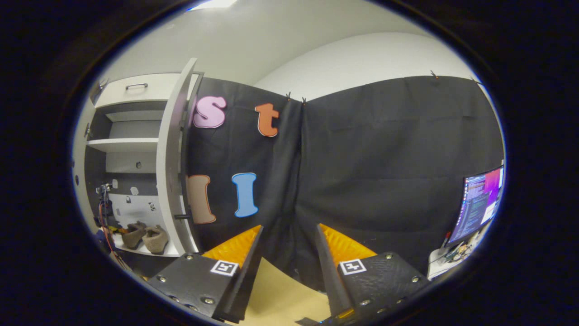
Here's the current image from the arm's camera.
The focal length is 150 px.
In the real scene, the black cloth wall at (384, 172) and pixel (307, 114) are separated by 29.9 in, point to point.
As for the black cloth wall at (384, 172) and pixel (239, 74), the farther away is pixel (239, 74).
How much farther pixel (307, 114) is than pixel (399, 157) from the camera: 19.7 in.
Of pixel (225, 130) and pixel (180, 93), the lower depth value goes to pixel (180, 93).
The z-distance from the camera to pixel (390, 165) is 24.5 in.
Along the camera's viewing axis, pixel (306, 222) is 37.9 in out.
